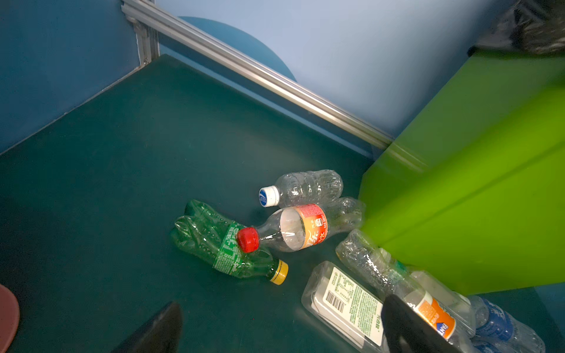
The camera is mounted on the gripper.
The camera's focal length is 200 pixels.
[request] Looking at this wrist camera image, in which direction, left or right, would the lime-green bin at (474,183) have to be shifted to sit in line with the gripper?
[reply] left
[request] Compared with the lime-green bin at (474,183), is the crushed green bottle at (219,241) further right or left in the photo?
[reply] left
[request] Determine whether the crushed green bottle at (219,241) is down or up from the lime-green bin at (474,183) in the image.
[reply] down
